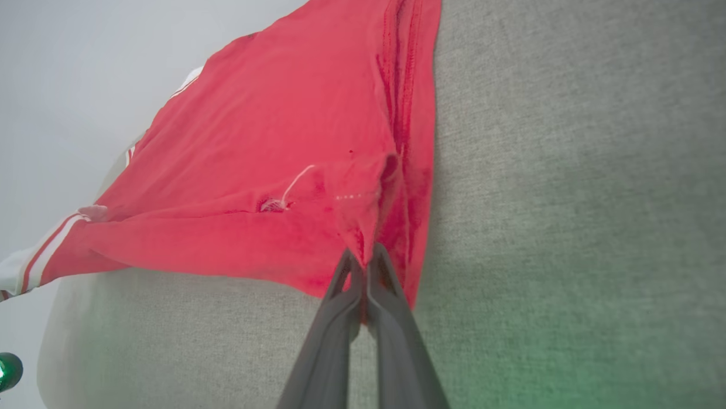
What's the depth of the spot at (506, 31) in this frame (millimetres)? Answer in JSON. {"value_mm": 147}
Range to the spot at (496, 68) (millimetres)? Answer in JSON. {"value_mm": 141}
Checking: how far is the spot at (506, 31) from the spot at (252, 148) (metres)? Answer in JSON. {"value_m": 0.18}
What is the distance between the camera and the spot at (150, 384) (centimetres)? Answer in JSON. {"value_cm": 21}
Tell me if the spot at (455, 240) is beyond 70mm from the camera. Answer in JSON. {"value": true}
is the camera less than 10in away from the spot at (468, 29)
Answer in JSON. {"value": true}
